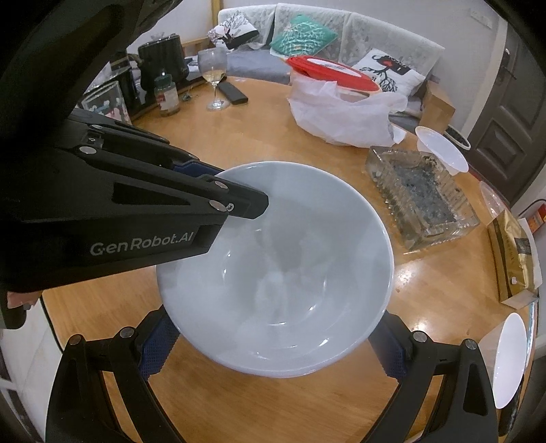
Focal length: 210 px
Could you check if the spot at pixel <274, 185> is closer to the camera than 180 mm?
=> yes
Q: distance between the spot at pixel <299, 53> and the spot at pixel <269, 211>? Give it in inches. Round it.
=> 58 in
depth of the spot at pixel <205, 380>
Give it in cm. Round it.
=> It's about 14 cm away.
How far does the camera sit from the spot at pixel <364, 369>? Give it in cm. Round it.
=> About 15 cm.
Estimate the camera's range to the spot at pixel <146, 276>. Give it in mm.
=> It's 188 mm away.
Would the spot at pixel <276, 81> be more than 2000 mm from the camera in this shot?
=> no
